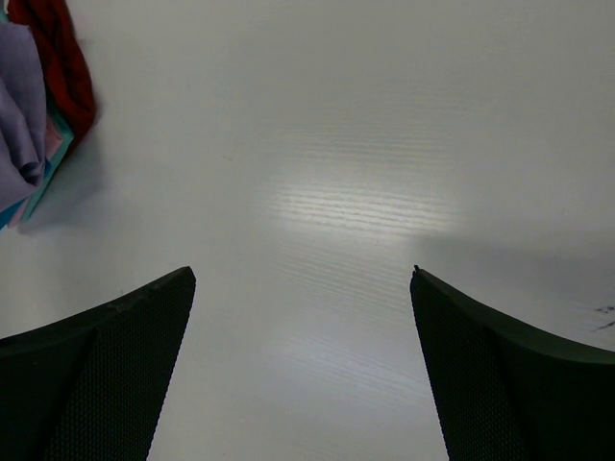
Query: What's the camera's distance to the spot at pixel <298, 51>?
Result: approx. 13.5 inches
Query: Along the viewing direction, how far away is the spot at pixel <137, 36>?
Result: approx. 17.3 inches
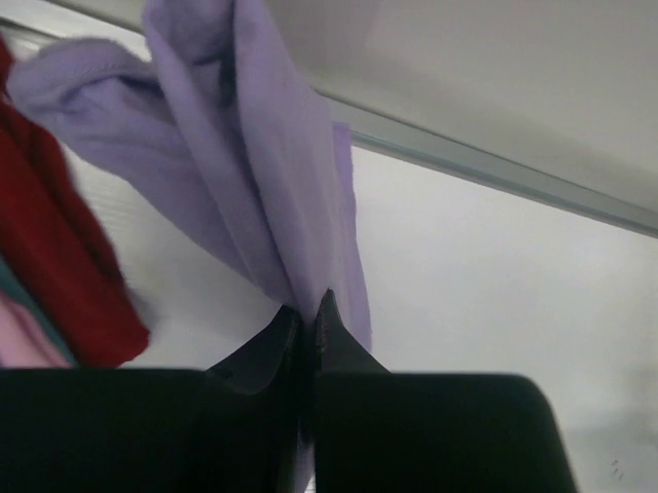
Query: What's the camera's distance to the spot at pixel <32, 161>?
Result: approx. 9.4 inches
Query: Along the viewing direction, how far away is the spot at pixel <169, 324>?
Result: approx. 11.2 inches
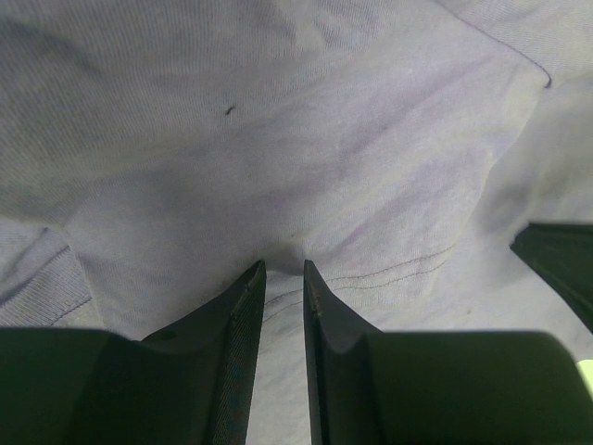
Query: What's the camera's distance to the spot at pixel <46, 413>?
Result: approx. 1.2 inches
Query: Along the viewing direction, how far away is the spot at pixel <451, 153>?
Result: approx. 6.1 inches
